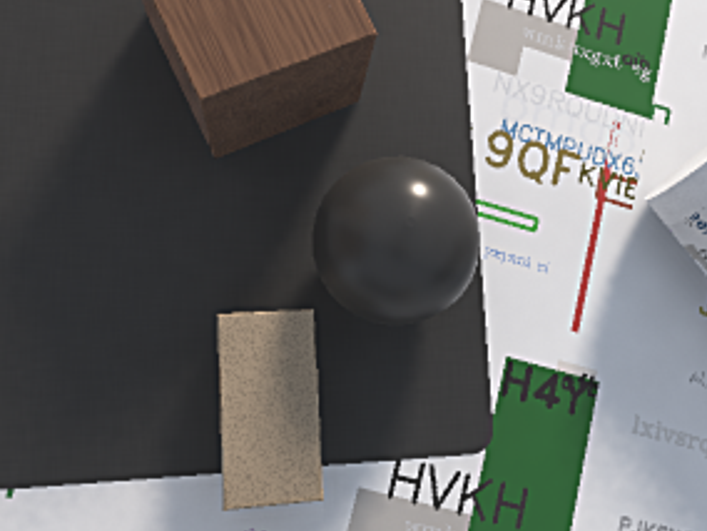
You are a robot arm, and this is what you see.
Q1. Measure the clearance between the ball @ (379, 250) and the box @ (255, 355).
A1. Approx. 0.4 inches

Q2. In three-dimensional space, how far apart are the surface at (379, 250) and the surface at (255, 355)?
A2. Approx. 2.6 inches

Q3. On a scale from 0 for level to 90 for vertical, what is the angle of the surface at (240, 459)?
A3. Approx. 0°

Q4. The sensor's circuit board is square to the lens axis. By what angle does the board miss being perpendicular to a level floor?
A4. Approx. 79°

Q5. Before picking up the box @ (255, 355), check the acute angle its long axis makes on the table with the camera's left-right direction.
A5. Approx. 86°

